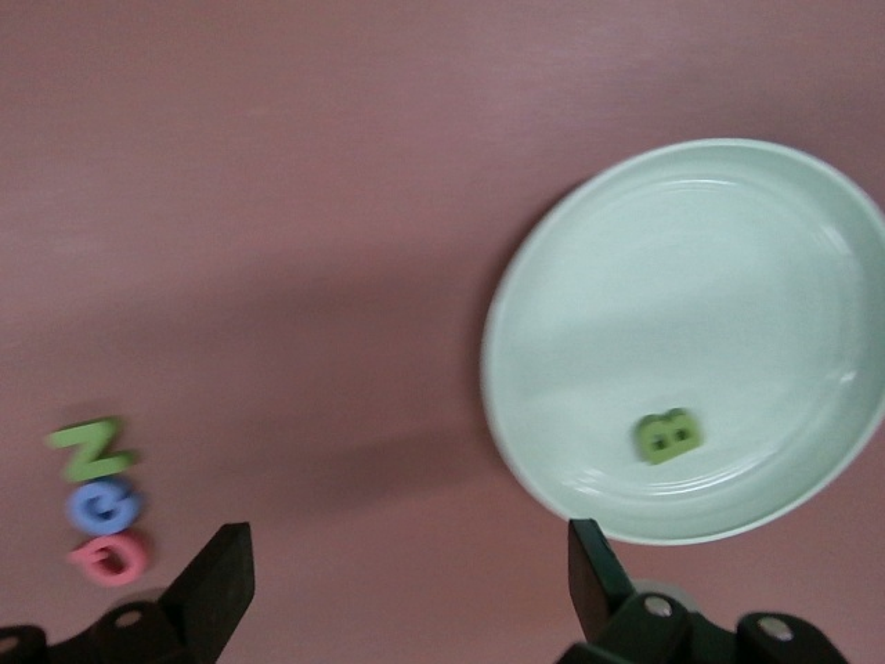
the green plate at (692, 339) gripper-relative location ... 5 inches right, 2 inches up, 4 inches forward
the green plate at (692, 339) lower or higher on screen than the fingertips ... higher
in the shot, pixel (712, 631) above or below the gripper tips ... below
